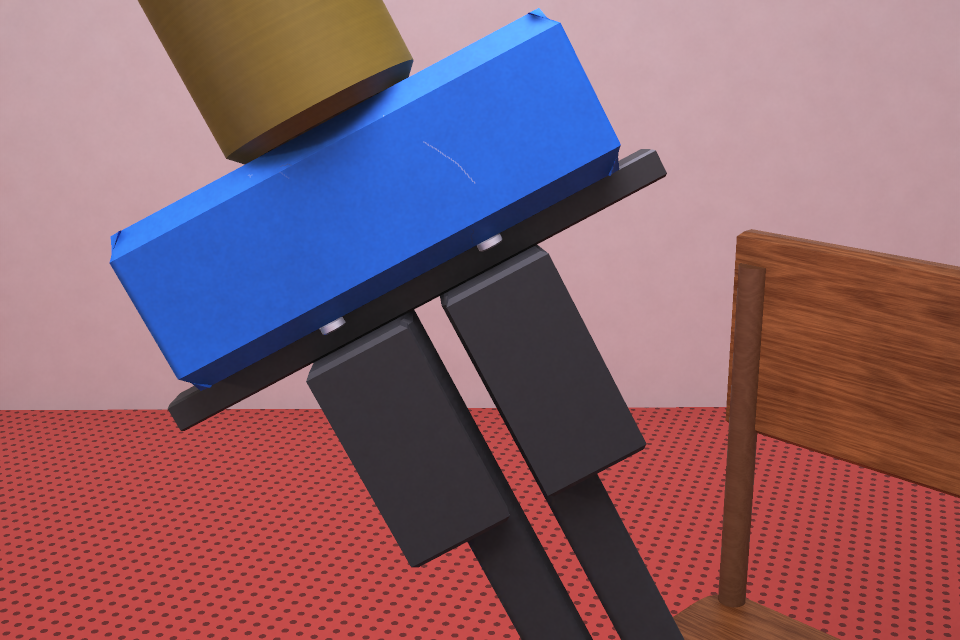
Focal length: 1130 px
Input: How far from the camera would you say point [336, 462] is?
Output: 2.6 m
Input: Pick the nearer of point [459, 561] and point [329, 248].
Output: point [329, 248]
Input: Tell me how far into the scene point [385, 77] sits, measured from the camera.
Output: 0.2 m
